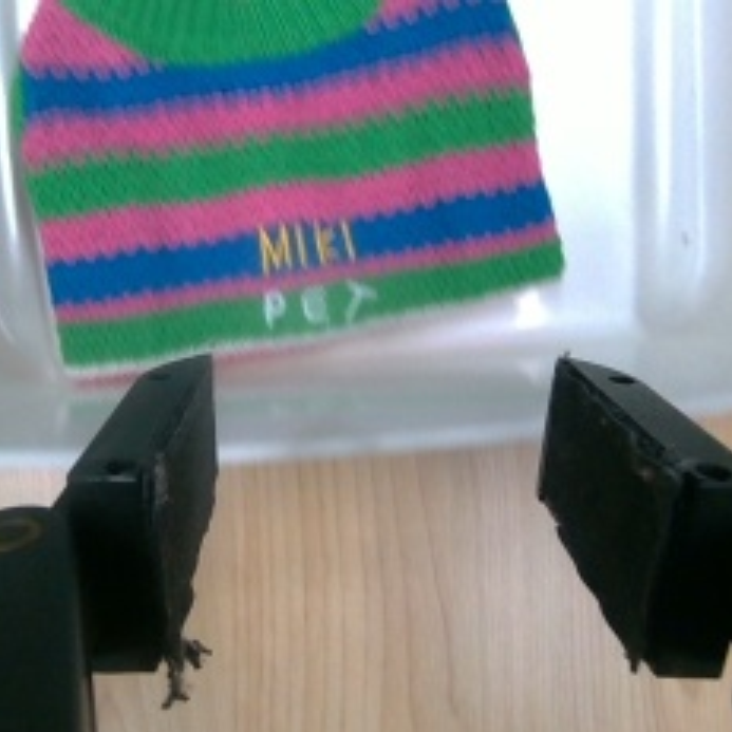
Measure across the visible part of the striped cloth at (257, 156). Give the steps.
True size ~ 15.7 cm
Edge pixels: (31, 195), (531, 111)
Size in pixels = sqrt((531 - 31)**2 + (195 - 111)**2) = 507 px
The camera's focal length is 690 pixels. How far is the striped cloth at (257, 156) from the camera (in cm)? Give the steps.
Depth = focal length * true size / size in pixels = 690 * 15.7 / 507 = 21.4 cm
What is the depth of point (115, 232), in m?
0.21
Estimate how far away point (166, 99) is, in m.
0.21
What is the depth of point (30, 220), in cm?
22.8
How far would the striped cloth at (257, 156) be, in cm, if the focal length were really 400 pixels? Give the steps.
Depth = focal length * true size / size in pixels = 400 * 15.7 / 507 = 12.4 cm
